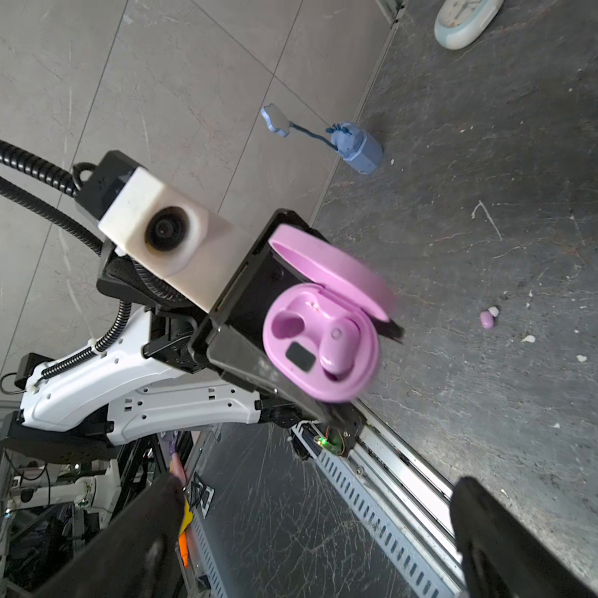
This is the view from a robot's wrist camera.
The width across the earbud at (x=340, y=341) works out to 1.5cm.
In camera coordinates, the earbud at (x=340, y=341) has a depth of 13.3cm.
